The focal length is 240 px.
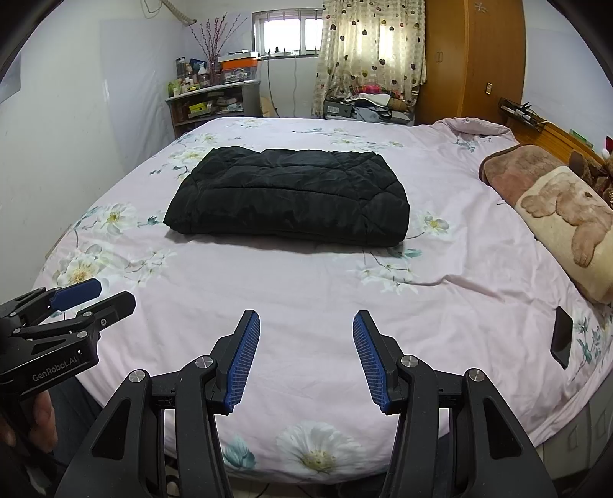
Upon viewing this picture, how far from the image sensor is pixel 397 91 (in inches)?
60.89

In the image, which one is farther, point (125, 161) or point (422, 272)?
point (125, 161)

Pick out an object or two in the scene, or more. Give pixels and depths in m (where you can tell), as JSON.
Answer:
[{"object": "black quilted garment", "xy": [289, 197], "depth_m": 0.411}, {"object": "dark phone", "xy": [561, 337]}]

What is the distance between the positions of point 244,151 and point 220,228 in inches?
9.07

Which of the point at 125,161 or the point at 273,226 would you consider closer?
the point at 273,226

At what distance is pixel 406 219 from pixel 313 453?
410 millimetres

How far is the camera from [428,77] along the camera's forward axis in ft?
4.261

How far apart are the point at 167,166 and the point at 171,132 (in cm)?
134.2

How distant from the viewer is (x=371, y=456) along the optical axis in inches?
7.69

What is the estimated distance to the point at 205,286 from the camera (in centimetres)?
37.4

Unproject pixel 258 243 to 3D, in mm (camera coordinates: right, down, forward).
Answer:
(-88, -28, 448)

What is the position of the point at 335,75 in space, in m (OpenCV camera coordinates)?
(0.257, -1.513, 1.528)

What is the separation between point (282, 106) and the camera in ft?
6.098

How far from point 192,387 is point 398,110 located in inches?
80.68

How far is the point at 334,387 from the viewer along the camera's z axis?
263 millimetres

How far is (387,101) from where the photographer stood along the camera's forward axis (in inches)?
57.06

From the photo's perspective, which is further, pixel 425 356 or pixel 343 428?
pixel 425 356

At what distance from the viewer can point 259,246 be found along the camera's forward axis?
44.1cm
